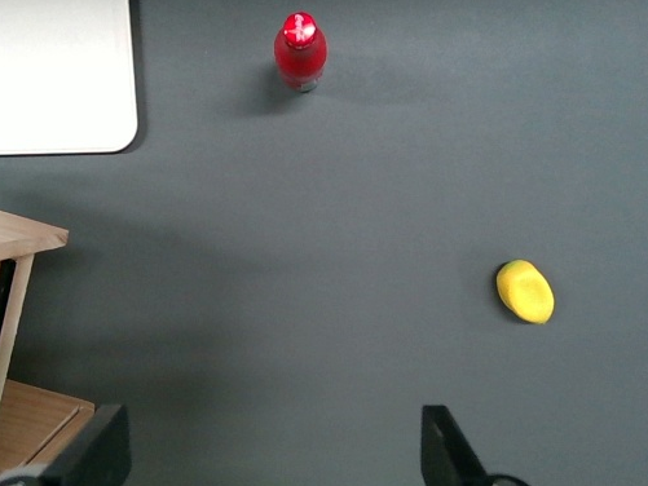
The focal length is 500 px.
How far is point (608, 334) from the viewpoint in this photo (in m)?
0.657

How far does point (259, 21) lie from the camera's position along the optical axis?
584 mm

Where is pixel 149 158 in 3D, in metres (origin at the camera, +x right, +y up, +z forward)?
(-0.214, 0.104, 0.601)

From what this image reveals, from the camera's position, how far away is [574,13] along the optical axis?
59.8 cm

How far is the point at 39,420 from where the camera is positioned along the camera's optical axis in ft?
1.896

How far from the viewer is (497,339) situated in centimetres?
65.1

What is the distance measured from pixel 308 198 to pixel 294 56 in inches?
7.78

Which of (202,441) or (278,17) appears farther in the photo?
(202,441)

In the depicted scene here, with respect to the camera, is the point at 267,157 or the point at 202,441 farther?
the point at 202,441

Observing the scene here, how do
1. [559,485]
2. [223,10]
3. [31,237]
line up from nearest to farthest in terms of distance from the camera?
[31,237] < [223,10] < [559,485]

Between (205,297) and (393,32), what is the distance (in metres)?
0.397

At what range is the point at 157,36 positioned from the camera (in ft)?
1.907

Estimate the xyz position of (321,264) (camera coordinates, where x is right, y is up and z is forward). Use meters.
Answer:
(-0.004, -0.027, 0.628)

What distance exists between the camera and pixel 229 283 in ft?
2.057

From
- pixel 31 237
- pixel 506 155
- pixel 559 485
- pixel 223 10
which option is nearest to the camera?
pixel 31 237

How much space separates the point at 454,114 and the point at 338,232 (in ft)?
0.656

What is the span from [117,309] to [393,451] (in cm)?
41.0

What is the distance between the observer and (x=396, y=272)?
633mm

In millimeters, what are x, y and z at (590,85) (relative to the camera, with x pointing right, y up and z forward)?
(320, 189, 610)

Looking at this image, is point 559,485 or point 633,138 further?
point 559,485

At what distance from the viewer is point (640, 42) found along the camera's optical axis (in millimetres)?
606

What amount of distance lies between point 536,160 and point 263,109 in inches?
13.35

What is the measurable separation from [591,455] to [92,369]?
2.217ft
